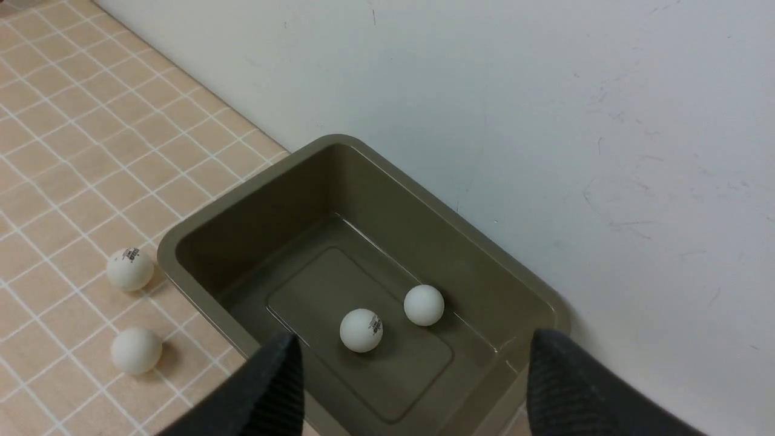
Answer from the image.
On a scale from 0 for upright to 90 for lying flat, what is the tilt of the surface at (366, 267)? 89 deg
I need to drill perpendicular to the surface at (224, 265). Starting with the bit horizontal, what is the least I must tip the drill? 12 deg
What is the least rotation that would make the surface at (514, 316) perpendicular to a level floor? 11 deg
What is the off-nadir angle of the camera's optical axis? 37 deg
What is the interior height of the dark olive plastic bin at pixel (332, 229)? 91 mm
